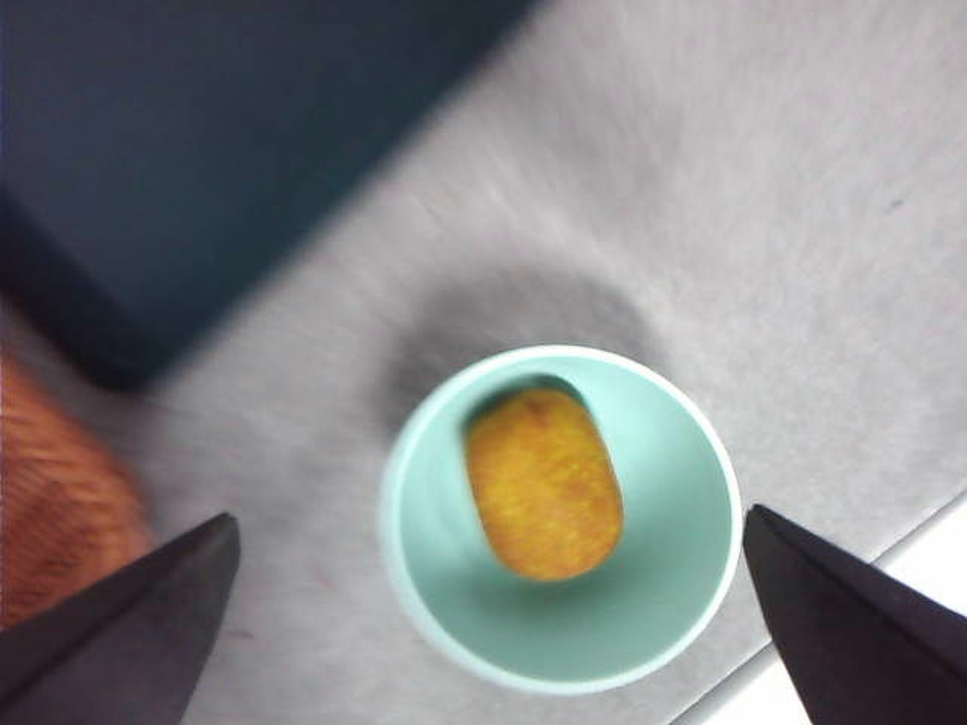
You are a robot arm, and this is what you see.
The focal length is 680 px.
If the fingers spread to 9 cm, is the orange-brown fruit narrow enough for them? Answer in JSON. -> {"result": true}
To be placed on the mint-teal bowl at [590, 633], does the orange-brown fruit have to go down or up in the frame? Answer in JSON. -> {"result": "down"}
